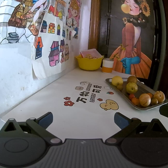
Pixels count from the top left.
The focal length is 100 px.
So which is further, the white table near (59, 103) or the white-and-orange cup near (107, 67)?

It's the white-and-orange cup.

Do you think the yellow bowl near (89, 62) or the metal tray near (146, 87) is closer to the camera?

the metal tray

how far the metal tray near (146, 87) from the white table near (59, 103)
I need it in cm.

My estimate is 42 cm.

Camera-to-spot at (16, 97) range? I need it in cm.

Approximately 22 cm.

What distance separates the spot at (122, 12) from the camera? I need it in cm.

Around 79 cm.

